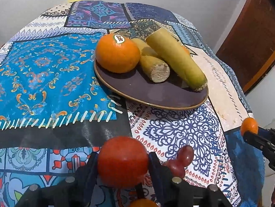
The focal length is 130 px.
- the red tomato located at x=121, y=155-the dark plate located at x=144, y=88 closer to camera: red tomato
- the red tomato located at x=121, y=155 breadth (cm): 4.2
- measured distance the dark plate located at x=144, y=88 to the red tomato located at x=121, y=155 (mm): 109
